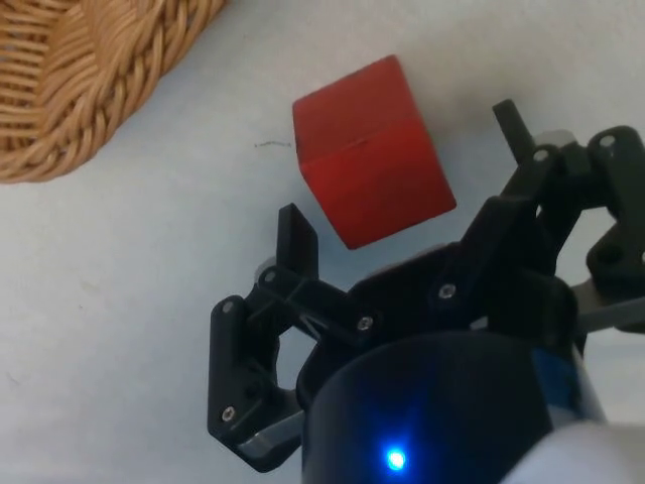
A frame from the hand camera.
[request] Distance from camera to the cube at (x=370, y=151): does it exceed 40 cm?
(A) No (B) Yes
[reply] A
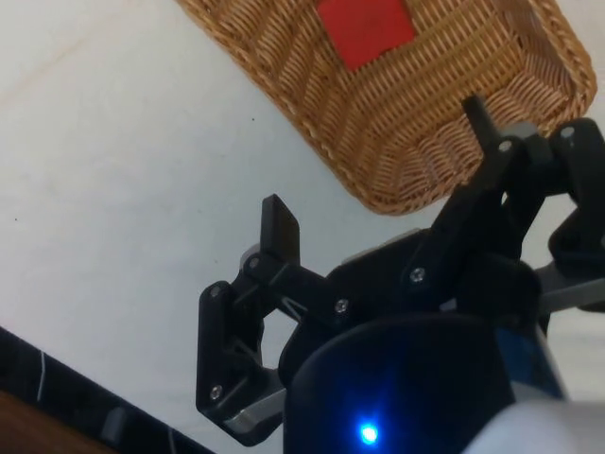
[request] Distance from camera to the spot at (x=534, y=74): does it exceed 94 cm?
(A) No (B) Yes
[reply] A
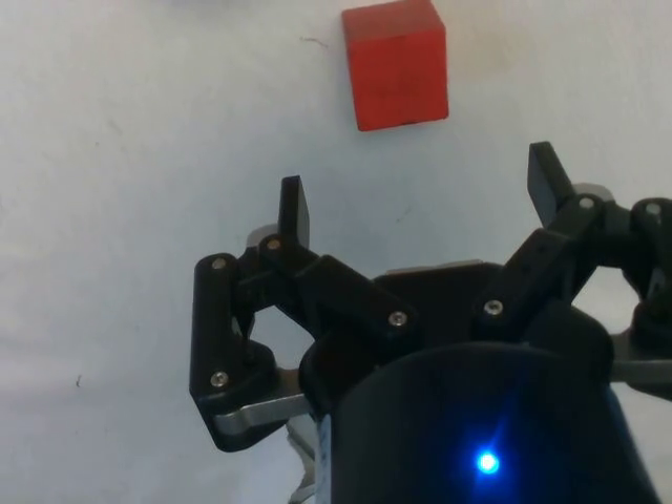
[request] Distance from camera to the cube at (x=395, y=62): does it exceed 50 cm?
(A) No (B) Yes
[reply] A
